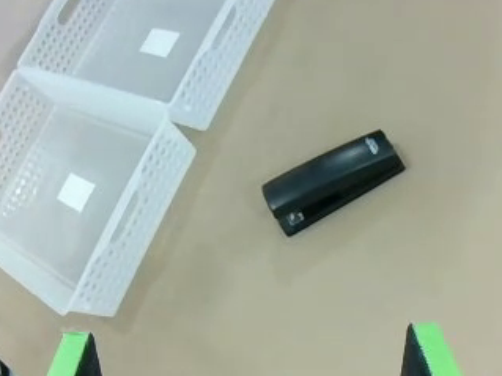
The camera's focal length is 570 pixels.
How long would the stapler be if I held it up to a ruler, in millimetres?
113 mm end to end.
